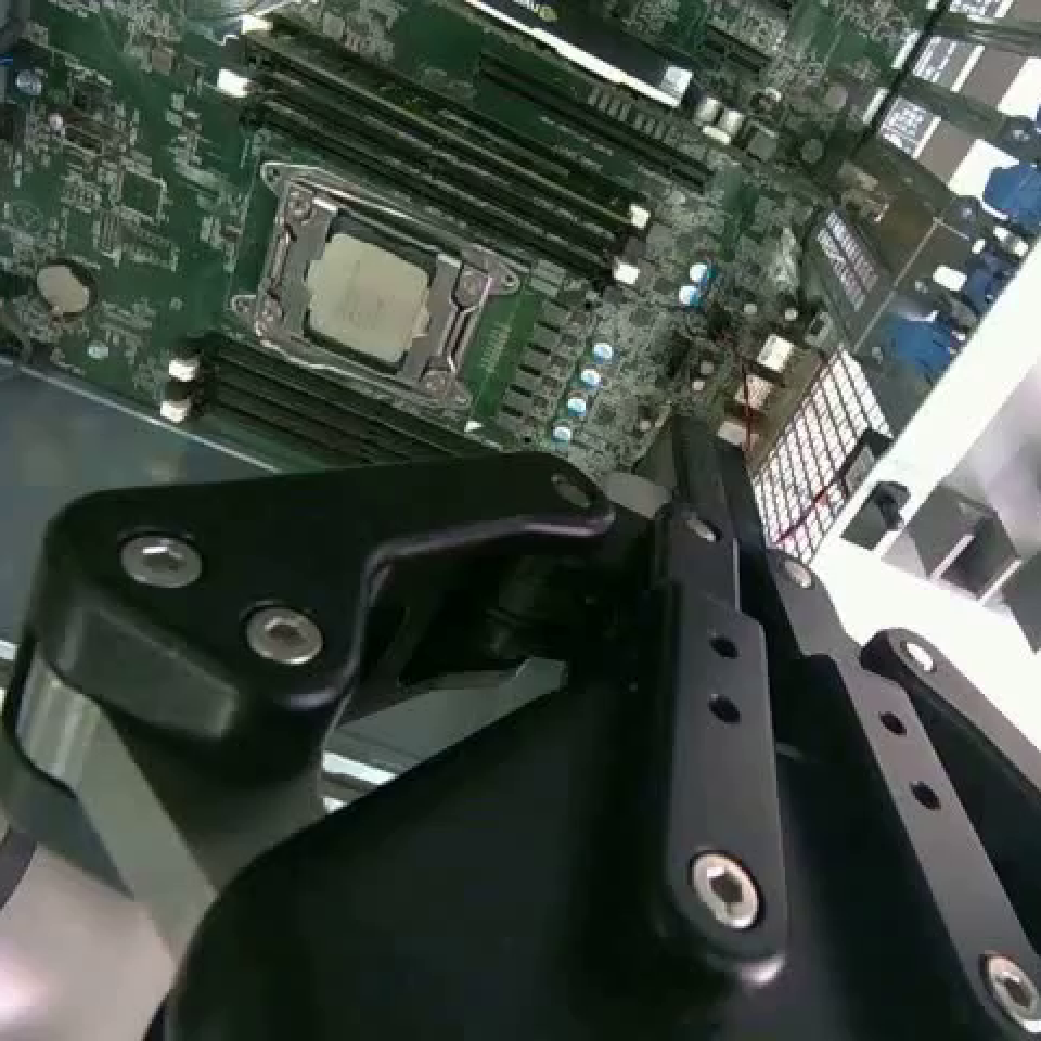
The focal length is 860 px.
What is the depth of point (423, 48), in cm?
29.4
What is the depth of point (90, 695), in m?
0.071
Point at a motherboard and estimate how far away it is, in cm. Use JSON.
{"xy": [330, 233], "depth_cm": 32.4}
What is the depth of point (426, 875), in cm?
6.3
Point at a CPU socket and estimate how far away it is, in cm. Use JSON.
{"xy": [374, 293], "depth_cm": 33.4}
